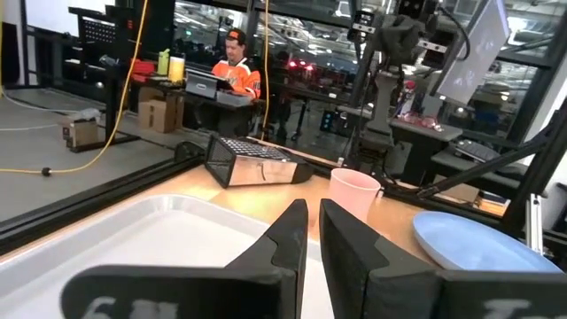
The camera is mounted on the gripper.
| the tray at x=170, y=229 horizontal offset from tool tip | Left by 17cm |
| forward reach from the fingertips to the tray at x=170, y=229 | 24cm |
